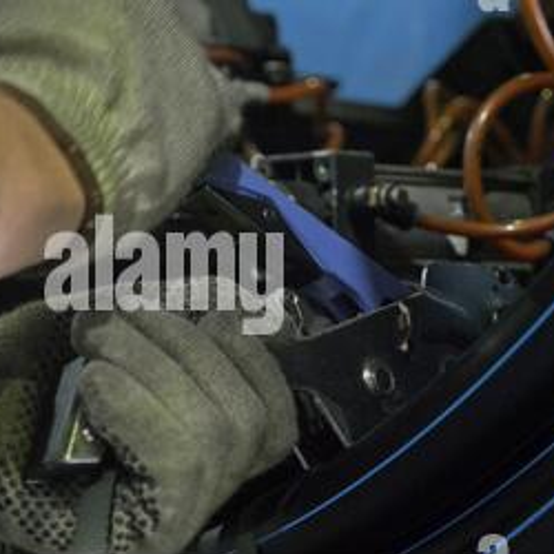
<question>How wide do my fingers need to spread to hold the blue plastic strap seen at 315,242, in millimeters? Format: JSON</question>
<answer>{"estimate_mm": 25}</answer>
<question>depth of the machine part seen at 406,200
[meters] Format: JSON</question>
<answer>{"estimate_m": 0.641}</answer>
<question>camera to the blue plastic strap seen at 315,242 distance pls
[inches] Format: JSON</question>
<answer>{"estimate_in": 22.2}</answer>
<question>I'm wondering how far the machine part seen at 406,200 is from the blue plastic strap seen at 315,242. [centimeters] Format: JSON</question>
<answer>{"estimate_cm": 9.3}</answer>
